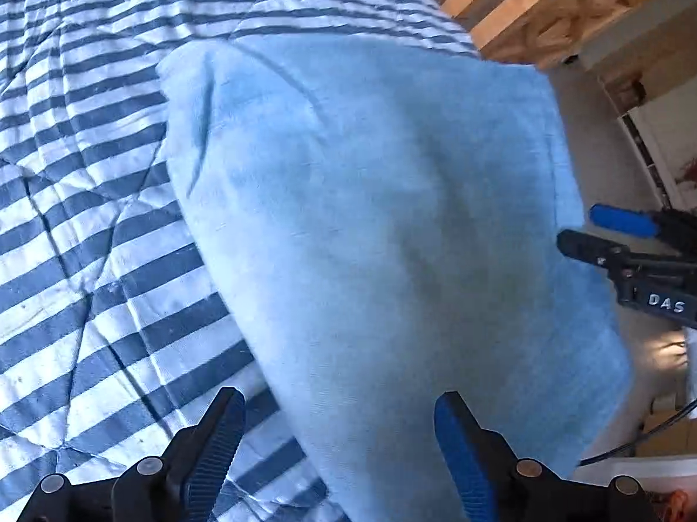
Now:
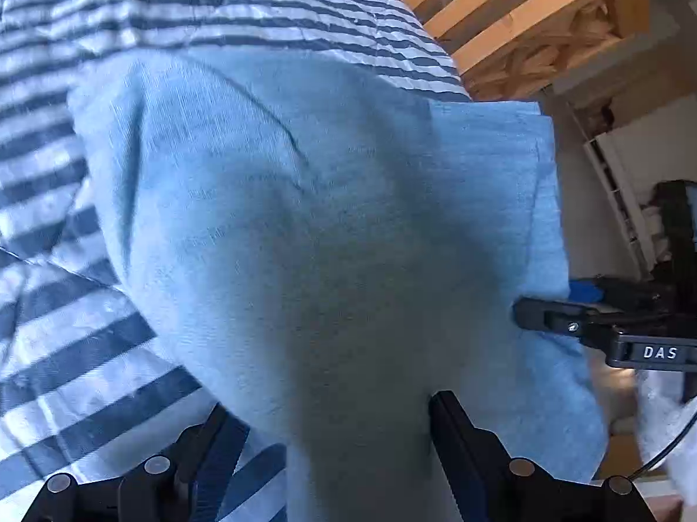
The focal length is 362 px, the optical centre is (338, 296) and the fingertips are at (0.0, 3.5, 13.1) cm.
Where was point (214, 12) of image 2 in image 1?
[252, 7]
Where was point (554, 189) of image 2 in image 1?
[561, 135]
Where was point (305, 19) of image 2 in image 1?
[331, 8]
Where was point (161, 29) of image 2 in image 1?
[209, 23]
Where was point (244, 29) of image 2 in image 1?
[279, 19]
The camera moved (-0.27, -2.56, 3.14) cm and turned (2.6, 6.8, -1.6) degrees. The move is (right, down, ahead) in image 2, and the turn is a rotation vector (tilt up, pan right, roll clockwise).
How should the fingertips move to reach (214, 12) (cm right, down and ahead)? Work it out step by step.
In image 1: (252, 7)
Lens distortion: too large to triangulate
Depth ~ 15.0 cm
Right of the camera ~ -7.1 cm
Down from the camera ~ -16.3 cm
From the fingertips = (right, down, depth) - fingertips = (-7.1, -16.3, 15.0) - (0.0, 3.5, 13.1) = (-7.1, -19.8, 1.9) cm
Between the fingers? no
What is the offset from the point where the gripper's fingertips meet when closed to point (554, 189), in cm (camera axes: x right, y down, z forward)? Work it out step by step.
In image 1: (561, 135)
Lens distortion: too large to triangulate
Depth ~ 17.0 cm
Right of the camera ~ 12.1 cm
Down from the camera ~ -6.0 cm
From the fingertips = (right, down, depth) - fingertips = (12.1, -6.0, 17.0) - (0.0, 3.5, 13.1) = (12.1, -9.5, 3.9) cm
Between the fingers? no
